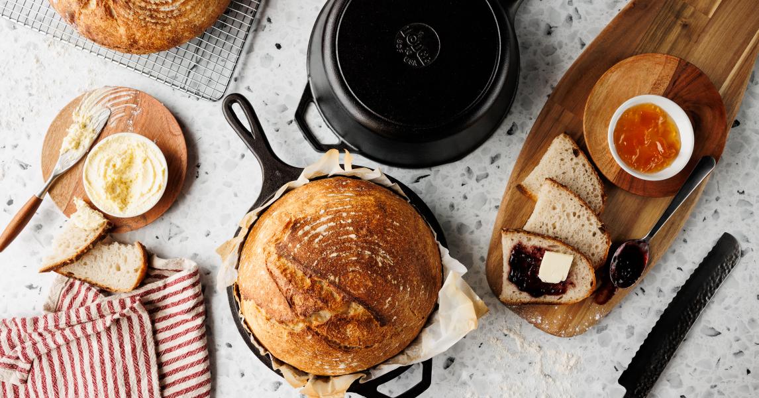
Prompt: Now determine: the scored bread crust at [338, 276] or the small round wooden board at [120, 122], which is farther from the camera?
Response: Of the scored bread crust at [338, 276] and the small round wooden board at [120, 122], the one farther from the camera is the small round wooden board.

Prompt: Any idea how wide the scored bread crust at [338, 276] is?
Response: The scored bread crust at [338, 276] is roughly 20.5 cm across.

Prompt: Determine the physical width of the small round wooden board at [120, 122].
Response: The real-world width of the small round wooden board at [120, 122] is close to 17.9 cm.

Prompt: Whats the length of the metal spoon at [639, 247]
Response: The overall length of the metal spoon at [639, 247] works out to 19.0 cm.

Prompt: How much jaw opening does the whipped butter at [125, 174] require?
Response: Width-wise, the whipped butter at [125, 174] comes in at 10.2 cm.

